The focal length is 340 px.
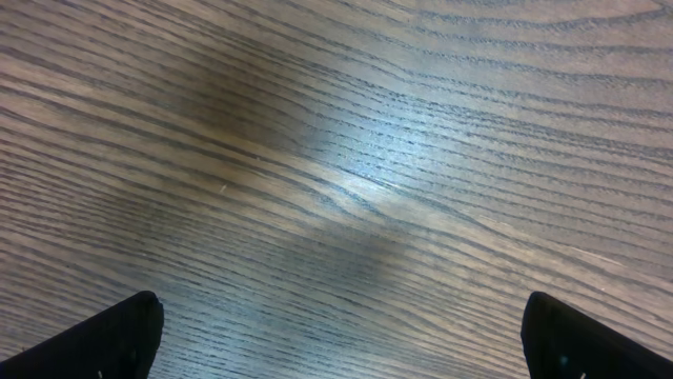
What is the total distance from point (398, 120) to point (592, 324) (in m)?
0.106

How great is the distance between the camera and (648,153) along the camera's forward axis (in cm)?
17.0

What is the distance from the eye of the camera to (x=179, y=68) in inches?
5.63

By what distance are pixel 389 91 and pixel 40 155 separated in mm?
151

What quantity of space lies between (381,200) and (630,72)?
137 millimetres

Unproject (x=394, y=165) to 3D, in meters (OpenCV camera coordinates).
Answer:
(0.026, -0.011, 0.158)

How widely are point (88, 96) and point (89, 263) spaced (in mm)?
72

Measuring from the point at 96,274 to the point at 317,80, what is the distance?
0.425 feet

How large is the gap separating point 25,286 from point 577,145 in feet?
0.859

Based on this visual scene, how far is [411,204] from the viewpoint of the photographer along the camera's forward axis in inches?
6.32

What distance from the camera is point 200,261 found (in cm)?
15.4

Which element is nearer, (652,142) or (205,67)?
(205,67)

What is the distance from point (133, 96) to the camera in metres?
0.143

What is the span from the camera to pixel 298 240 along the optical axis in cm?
15.7

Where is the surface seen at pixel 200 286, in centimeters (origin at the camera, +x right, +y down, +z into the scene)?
(-6.3, 4.4, 15.5)

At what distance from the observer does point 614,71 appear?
0.163 meters

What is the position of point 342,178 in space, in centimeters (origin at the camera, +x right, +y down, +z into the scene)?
(0.2, -0.5, 15.6)

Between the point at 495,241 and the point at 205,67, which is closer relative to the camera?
the point at 205,67

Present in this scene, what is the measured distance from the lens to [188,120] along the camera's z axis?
14.6cm

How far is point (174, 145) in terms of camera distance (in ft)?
0.481
